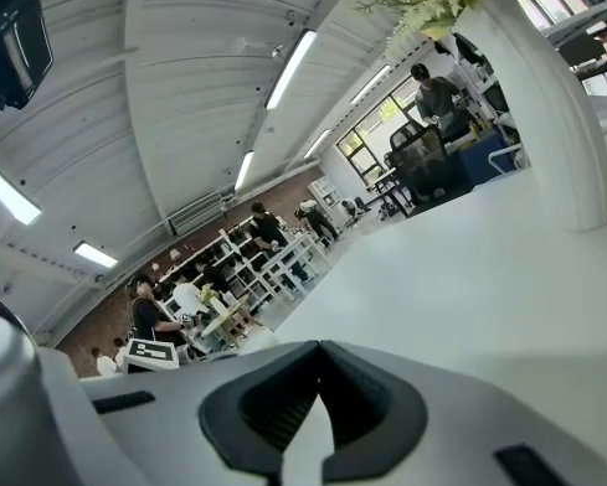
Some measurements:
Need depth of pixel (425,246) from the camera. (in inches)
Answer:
12.0 inches
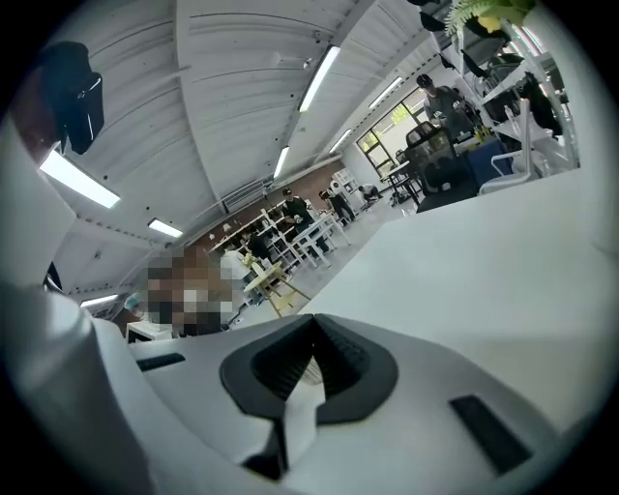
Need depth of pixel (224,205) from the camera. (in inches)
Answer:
144.5 inches
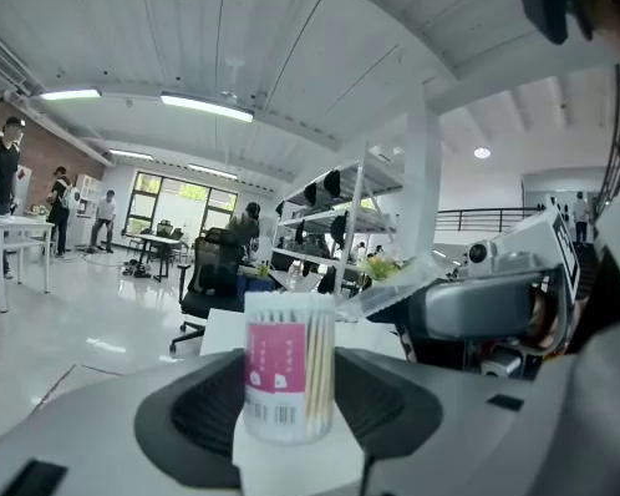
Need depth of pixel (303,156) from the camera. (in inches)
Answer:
135.9 inches
